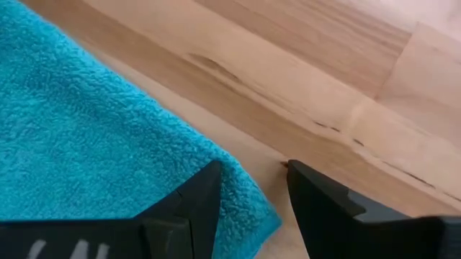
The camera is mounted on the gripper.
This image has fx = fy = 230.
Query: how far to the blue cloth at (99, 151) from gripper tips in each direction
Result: left: 3.0 in, up: 0.2 in, forward: 0.2 in
